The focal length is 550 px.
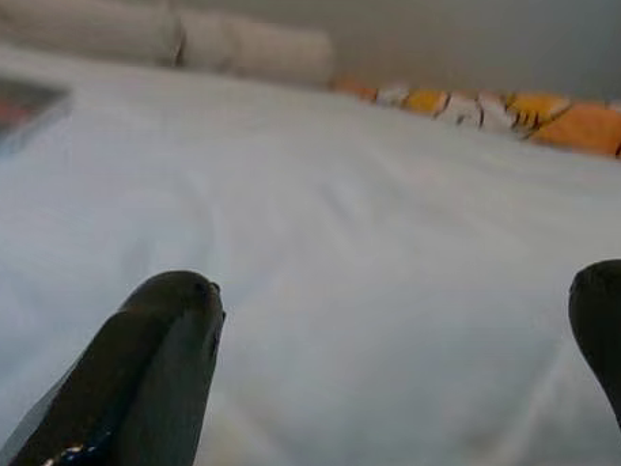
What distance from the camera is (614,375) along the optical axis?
8.8 cm

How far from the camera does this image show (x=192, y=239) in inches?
9.06

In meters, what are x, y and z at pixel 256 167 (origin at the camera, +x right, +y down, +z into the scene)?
(-0.033, -0.039, 0.341)

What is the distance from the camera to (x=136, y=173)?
291 mm

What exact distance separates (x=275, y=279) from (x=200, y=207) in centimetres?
6.4

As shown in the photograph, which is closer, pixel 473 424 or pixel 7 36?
pixel 473 424

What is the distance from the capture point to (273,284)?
21.4 centimetres

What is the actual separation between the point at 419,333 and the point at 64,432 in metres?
0.16

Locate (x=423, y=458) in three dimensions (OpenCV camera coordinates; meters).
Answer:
(0.038, 0.077, 0.181)

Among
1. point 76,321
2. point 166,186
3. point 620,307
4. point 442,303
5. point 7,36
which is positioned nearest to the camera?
point 620,307

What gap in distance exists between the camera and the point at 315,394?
0.18m

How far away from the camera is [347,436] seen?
0.17 m

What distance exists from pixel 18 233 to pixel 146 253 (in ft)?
0.15

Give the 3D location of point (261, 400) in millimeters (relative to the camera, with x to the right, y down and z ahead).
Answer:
(-16, 54, 176)

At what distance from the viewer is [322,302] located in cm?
21.1

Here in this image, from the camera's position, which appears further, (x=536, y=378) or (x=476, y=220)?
(x=476, y=220)

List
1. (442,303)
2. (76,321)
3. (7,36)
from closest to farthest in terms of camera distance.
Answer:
1. (76,321)
2. (442,303)
3. (7,36)

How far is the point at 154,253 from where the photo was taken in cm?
21.6

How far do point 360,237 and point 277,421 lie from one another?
10.8cm

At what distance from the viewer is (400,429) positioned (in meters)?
0.18

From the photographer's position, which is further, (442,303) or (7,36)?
(7,36)

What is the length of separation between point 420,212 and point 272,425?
168 millimetres

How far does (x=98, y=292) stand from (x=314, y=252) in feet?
0.29
